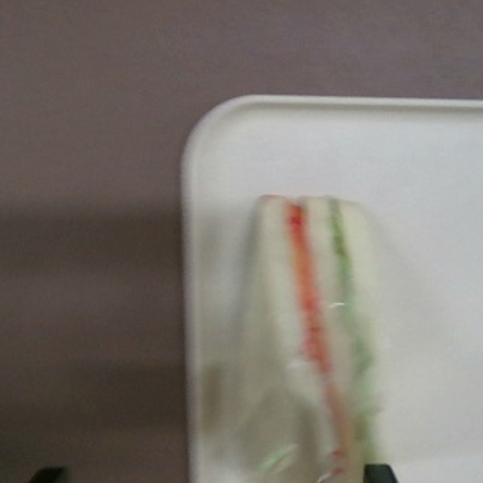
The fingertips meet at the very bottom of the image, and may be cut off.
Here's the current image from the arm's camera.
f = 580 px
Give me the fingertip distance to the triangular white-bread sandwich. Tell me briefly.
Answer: My estimate: 8.6 cm.
